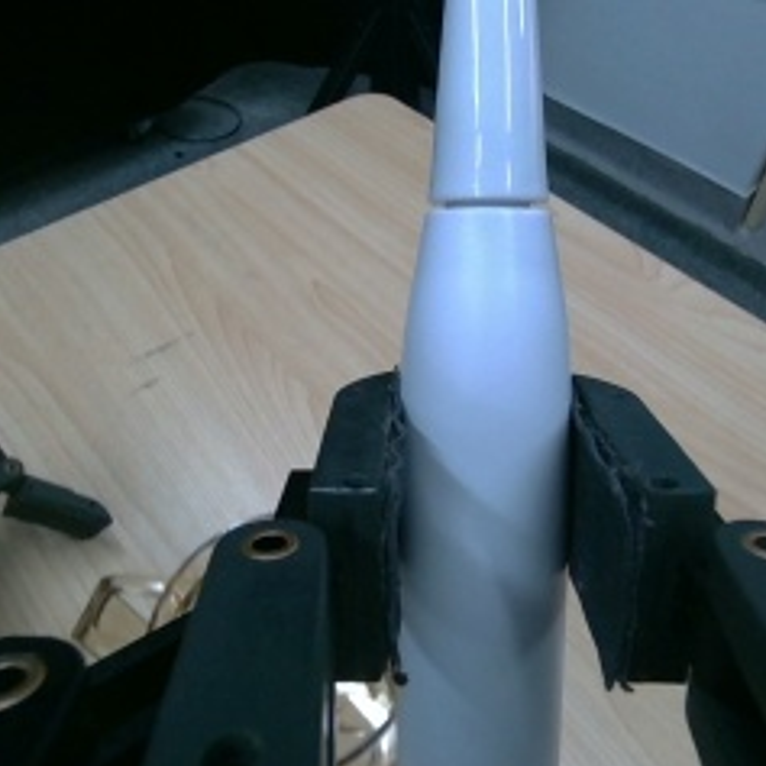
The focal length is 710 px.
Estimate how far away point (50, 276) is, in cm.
43.4
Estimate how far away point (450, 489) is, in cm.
8.9
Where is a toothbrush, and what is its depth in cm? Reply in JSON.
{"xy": [483, 402], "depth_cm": 8.8}
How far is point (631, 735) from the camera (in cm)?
27.4
